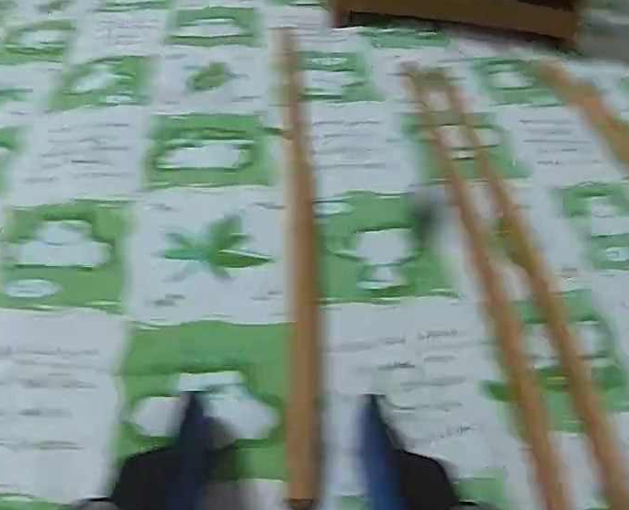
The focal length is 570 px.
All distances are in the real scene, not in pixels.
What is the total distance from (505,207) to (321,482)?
0.375ft

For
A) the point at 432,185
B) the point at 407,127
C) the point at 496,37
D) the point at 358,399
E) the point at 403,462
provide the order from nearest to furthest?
the point at 403,462 → the point at 358,399 → the point at 432,185 → the point at 407,127 → the point at 496,37

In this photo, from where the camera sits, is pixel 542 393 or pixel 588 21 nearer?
pixel 542 393

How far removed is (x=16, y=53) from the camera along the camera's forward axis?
0.23 m

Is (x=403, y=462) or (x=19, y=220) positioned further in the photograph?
(x=19, y=220)

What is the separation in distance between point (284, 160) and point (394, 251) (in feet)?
0.17

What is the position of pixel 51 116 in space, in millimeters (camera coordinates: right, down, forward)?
(-102, -55, 199)

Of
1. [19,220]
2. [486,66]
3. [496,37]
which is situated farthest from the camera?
[496,37]

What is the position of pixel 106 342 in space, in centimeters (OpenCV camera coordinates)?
(-5.3, 2.2, 13.5)

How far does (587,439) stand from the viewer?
12.9 cm

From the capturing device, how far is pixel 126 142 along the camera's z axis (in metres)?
0.19

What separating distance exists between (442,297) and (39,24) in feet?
0.81

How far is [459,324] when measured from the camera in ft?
0.50

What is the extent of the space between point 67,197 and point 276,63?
0.367ft

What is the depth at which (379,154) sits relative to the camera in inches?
7.79

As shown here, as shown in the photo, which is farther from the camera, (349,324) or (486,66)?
(486,66)

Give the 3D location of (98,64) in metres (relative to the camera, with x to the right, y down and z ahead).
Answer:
(-0.094, -0.085, 0.227)

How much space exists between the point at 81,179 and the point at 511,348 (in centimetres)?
14.4

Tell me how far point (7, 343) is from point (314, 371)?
0.08m

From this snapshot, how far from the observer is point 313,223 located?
17.1 cm

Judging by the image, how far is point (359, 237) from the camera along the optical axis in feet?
0.56

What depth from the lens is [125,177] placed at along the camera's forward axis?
0.18 metres

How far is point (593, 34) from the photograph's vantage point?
1.020 feet
